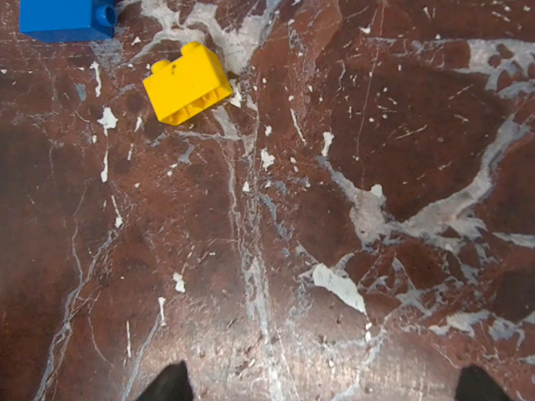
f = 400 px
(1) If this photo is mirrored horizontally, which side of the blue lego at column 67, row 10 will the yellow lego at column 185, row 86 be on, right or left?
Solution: left
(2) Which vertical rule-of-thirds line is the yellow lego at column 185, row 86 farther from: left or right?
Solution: right
